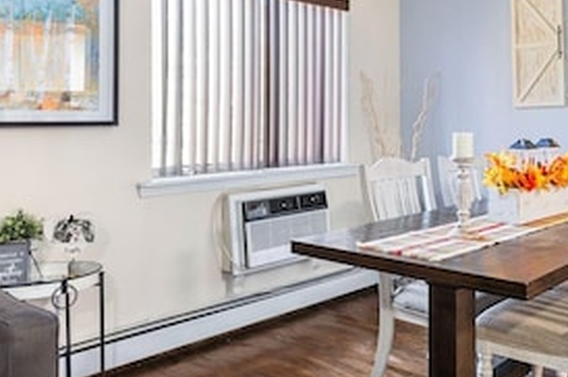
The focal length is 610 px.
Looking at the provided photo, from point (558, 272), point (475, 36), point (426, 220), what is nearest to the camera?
point (558, 272)

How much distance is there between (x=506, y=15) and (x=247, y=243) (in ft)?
7.24

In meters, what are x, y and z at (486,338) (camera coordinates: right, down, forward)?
(0.74, 0.55, 2.16)

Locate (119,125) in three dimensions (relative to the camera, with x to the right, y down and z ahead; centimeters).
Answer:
(-77, -32, 321)

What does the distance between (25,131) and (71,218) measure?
425 millimetres

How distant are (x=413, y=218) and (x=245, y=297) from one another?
132cm

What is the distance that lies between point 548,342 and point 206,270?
2026mm

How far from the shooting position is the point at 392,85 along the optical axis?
4.49 m

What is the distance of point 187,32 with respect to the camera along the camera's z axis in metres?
3.43

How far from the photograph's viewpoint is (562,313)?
2.10 m

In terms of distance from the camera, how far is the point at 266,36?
12.3 feet

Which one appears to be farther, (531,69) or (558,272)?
(531,69)

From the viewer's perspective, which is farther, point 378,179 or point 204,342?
point 204,342

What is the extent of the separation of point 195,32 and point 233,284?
1426 millimetres

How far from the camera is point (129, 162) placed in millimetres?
3264

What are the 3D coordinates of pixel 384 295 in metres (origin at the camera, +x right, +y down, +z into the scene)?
(0.45, 0.46, 2.66)

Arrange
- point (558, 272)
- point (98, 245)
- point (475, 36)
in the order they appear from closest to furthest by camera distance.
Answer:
point (558, 272) → point (98, 245) → point (475, 36)

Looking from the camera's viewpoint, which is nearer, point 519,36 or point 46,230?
point 46,230

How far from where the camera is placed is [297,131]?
3971mm

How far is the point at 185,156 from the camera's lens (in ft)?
11.5

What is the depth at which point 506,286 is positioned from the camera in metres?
1.65

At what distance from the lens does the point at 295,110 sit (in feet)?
12.9

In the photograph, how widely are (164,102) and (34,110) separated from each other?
654mm
